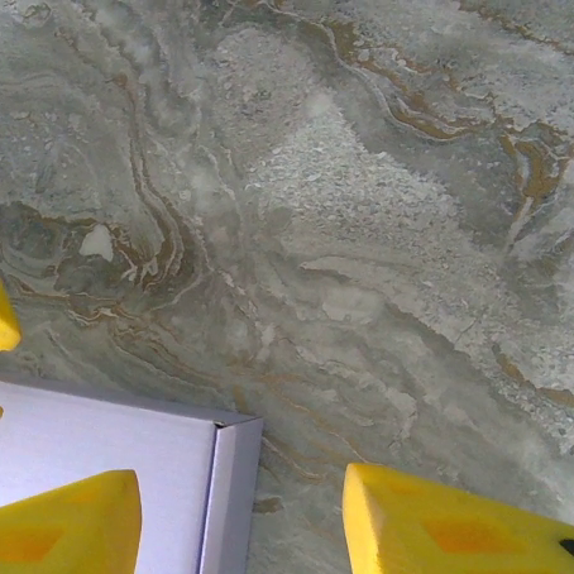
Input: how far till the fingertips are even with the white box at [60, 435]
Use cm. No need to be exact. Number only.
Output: 9
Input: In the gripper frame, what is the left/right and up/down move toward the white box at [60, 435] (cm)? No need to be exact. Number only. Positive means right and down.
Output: -7, 6
